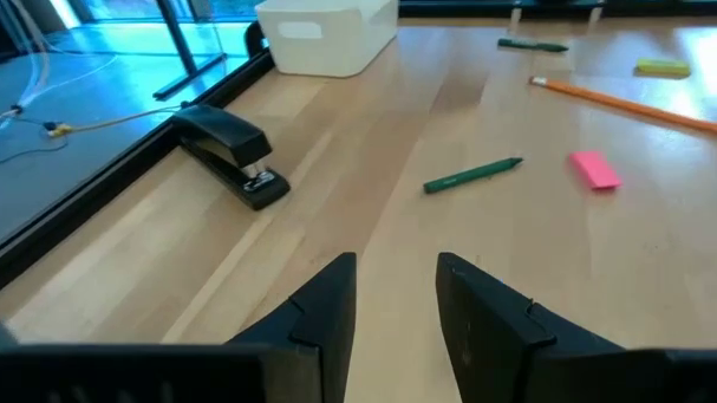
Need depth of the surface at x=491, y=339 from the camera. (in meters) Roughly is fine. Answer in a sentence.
The surface at x=491, y=339 appears at a camera distance of 0.07 m.

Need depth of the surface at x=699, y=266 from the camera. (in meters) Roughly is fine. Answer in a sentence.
The surface at x=699, y=266 appears at a camera distance of 0.22 m.

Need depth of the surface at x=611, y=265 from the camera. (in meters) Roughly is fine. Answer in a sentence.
The surface at x=611, y=265 appears at a camera distance of 0.23 m.

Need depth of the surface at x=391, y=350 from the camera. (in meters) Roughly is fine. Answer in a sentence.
The surface at x=391, y=350 appears at a camera distance of 0.20 m.

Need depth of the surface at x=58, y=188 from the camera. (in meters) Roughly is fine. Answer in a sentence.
The surface at x=58, y=188 appears at a camera distance of 1.93 m.

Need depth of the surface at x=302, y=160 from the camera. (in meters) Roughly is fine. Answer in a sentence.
The surface at x=302, y=160 appears at a camera distance of 0.36 m.

